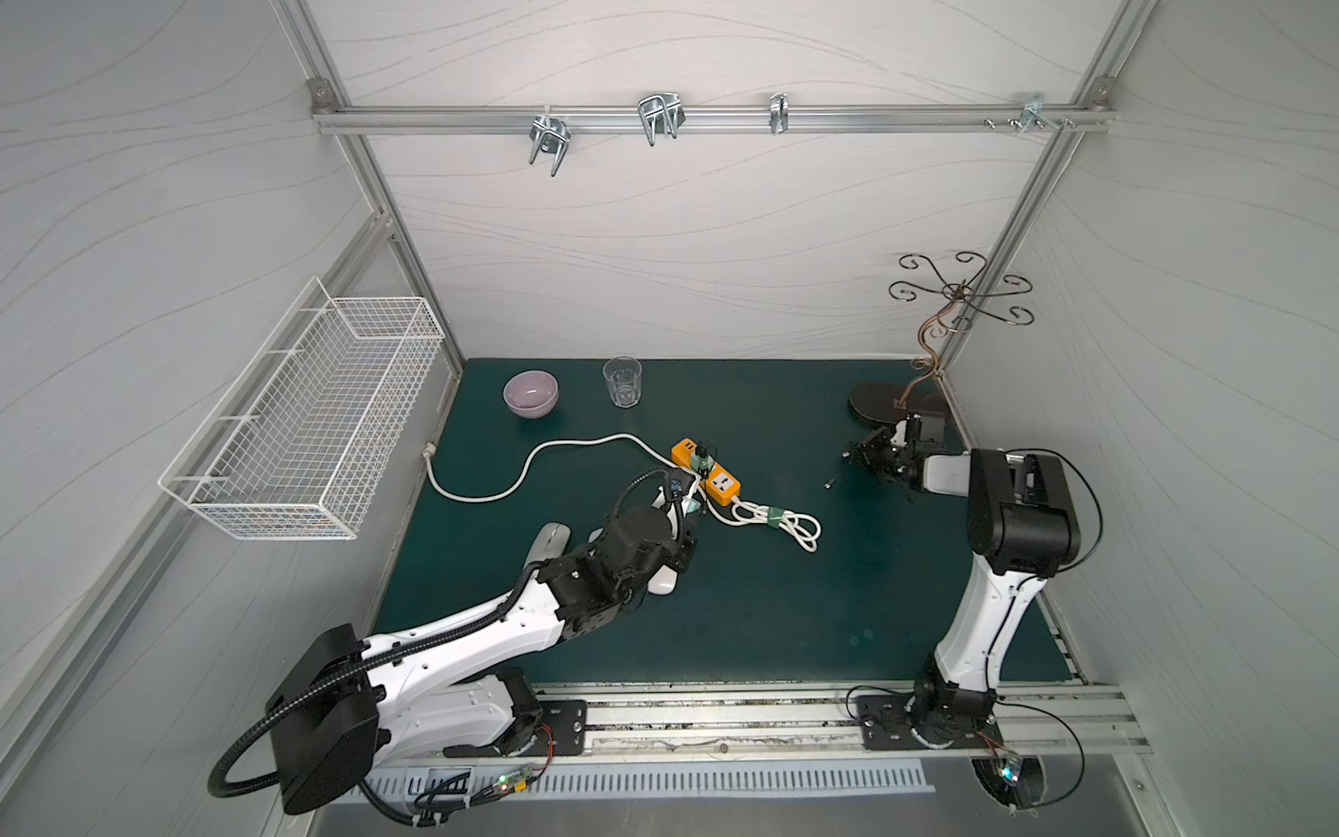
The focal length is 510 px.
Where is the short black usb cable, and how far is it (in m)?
(830, 485), 1.018 m
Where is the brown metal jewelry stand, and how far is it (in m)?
(907, 407), 1.139 m
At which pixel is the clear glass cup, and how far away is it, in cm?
(623, 374), 115.9 cm
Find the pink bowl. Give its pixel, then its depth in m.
(531, 394), 1.130 m
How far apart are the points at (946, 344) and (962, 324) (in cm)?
7.6
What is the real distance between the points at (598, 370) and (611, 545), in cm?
59.1
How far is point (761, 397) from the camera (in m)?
0.73
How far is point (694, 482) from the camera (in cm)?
67.9
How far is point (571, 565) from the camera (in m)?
0.59
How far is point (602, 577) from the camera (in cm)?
59.8
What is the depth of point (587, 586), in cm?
57.9
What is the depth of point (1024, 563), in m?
0.57
